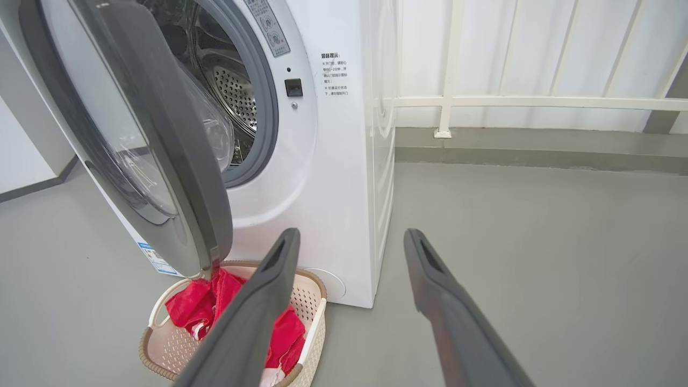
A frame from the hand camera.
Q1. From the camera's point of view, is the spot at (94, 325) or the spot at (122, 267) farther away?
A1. the spot at (122, 267)

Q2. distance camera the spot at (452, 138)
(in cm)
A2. 111.2 cm

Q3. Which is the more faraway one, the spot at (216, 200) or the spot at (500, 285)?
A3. the spot at (500, 285)

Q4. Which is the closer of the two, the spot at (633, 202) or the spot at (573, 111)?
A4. the spot at (633, 202)

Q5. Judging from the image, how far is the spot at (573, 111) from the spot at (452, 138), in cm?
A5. 49.1 cm

